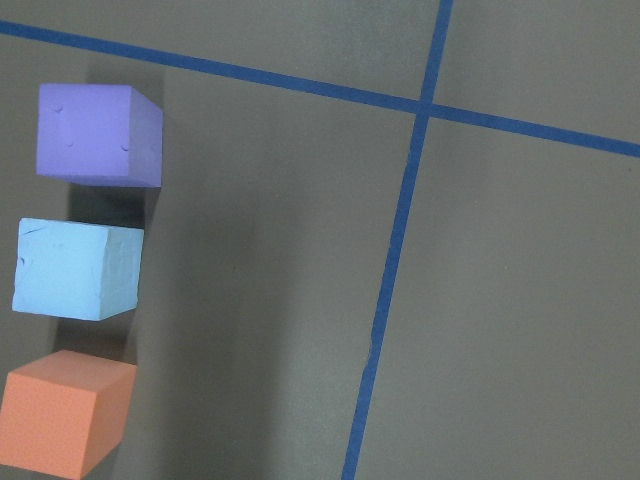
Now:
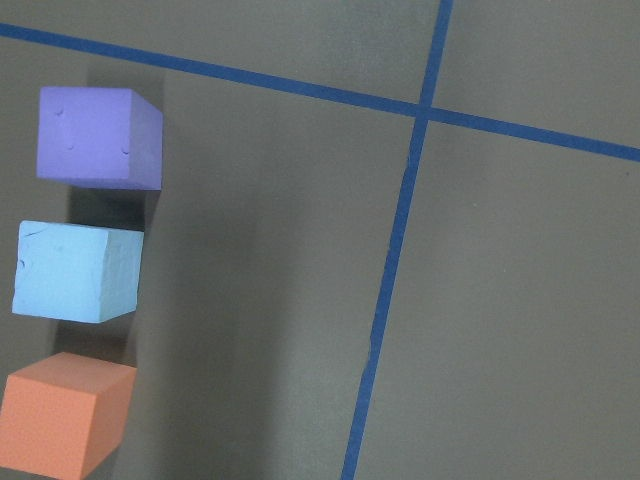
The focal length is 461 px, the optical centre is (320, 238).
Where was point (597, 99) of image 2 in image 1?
[599, 95]
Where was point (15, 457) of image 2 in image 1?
[15, 455]
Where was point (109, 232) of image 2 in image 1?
[109, 230]
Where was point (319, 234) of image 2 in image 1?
[320, 231]
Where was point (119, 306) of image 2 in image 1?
[119, 304]
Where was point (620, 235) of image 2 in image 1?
[622, 232]
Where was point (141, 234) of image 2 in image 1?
[141, 232]
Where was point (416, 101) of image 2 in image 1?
[417, 98]
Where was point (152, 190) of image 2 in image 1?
[152, 187]
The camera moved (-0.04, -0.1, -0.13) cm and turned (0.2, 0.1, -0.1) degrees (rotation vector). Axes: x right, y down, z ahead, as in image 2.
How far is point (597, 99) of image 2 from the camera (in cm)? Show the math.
Same point in image 1: (599, 95)
Lens distortion: small
Without the rotation = (599, 95) rotated by (-0.2, -0.1, 0.1) degrees = (598, 97)
Shift in y = 97 - 99 = -2 px, too small to triangulate
Depth by eye: about 35.5 cm
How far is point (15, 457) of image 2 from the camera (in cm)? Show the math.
Same point in image 1: (15, 455)
Lens distortion: small
Without the rotation = (15, 455) rotated by (-0.2, -0.1, 0.1) degrees = (13, 457)
Shift in x = 13 - 15 = -2 px, too small to triangulate
Depth by eye: about 29.3 cm
